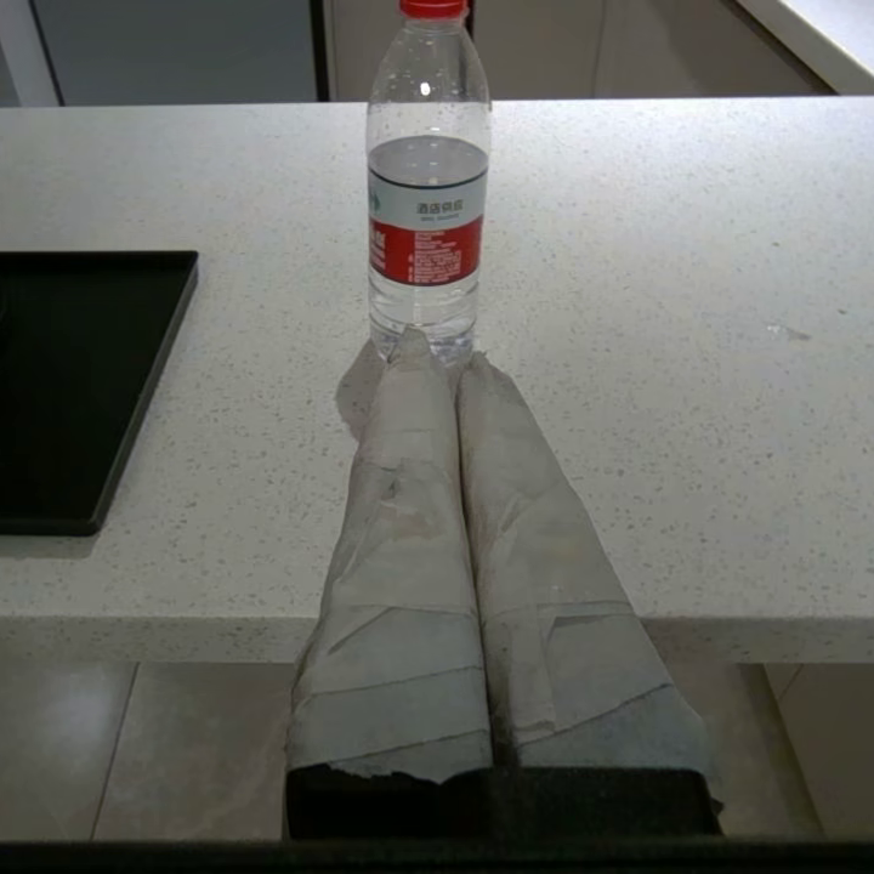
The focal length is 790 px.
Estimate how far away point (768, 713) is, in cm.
114.6
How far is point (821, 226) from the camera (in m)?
0.58
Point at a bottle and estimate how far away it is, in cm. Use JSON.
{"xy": [426, 119], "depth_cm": 37.5}
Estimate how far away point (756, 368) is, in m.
0.47
